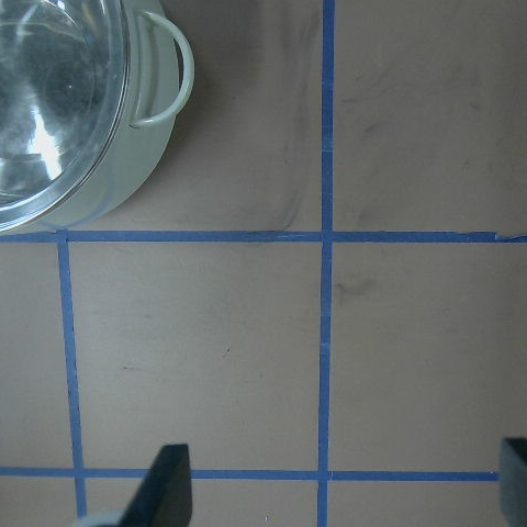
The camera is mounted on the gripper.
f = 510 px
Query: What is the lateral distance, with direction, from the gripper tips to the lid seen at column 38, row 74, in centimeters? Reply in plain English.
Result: For the fingers to line up with the lid seen at column 38, row 74, the hand should shift 21.3 cm to the left.
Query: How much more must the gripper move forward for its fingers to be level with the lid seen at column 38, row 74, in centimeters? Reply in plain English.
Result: Only counting the approach direction, the lid seen at column 38, row 74 is forward of the fingertip plane by 24.0 cm.
